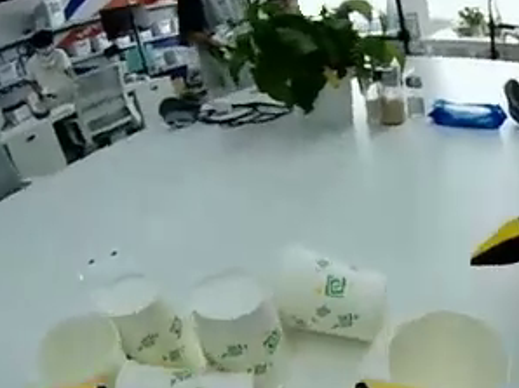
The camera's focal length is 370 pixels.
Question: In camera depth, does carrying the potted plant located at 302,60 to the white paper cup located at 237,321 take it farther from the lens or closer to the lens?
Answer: Closer

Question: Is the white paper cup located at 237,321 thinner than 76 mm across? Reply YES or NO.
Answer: YES

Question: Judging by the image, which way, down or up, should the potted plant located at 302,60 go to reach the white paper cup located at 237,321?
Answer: Down

